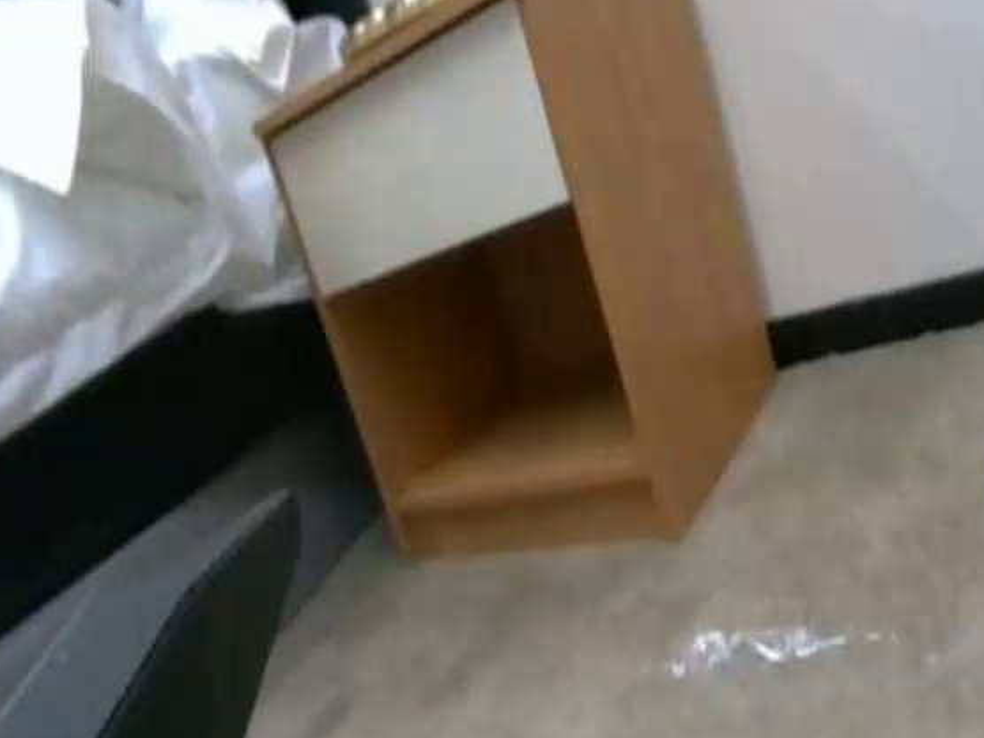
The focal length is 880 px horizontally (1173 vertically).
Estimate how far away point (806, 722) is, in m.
0.583
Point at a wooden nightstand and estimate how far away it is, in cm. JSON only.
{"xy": [512, 197], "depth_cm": 82.1}
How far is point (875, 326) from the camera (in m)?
1.018
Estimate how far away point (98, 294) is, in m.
0.819
